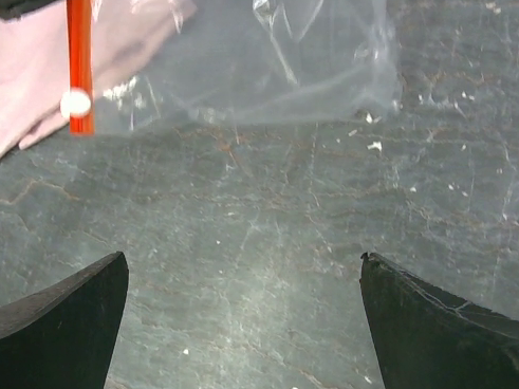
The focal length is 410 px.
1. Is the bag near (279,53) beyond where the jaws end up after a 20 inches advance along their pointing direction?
no
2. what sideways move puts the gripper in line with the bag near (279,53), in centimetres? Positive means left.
-3.3
